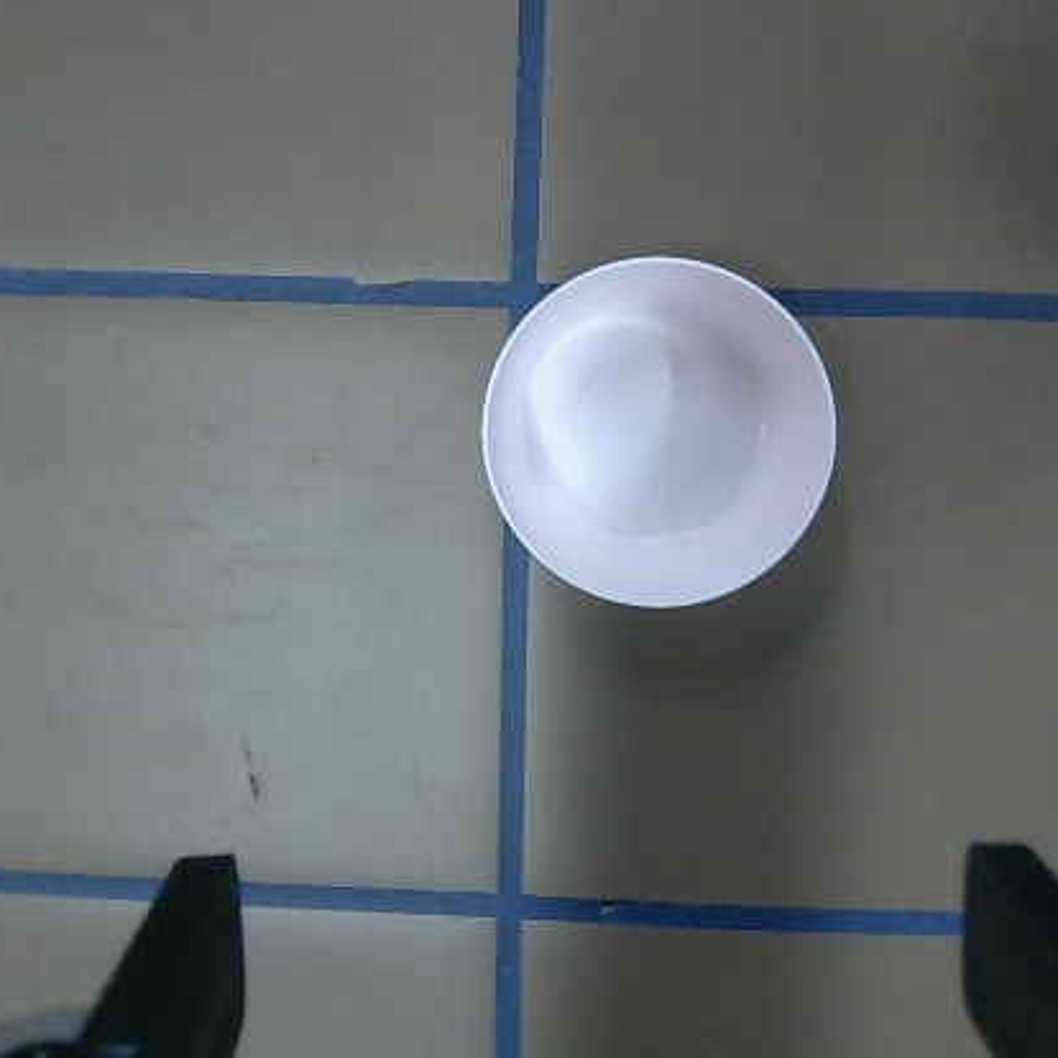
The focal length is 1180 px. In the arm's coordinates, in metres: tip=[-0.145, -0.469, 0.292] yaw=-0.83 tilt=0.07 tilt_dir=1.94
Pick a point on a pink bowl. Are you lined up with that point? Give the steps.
Pink bowl: at (658, 428)
Where the gripper would land: (584, 542)
Gap right in the image ~ 0.029 m
Gap up in the image ~ 0.042 m
Image right, in the arm's axes = (cos(yaw), sin(yaw)) = (cos(-0.83), sin(-0.83)) = (0.675, -0.738)
Image up, in the arm's axes = (-sin(yaw), cos(yaw)) = (0.738, 0.675)
Move = gap right * image right + gap up * image up = 0.029 * (0.675, -0.738) + 0.042 * (0.738, 0.675) = (0.051, 0.007) m
Target = tip + move = (-0.145, -0.469) + (0.051, 0.007) = (-0.094, -0.462) m
Length of the move = sqrt(0.051**2 + 0.007**2) = 0.051 m
Lined up (within 0.02 m)? 0.051 >= 0.02, so no
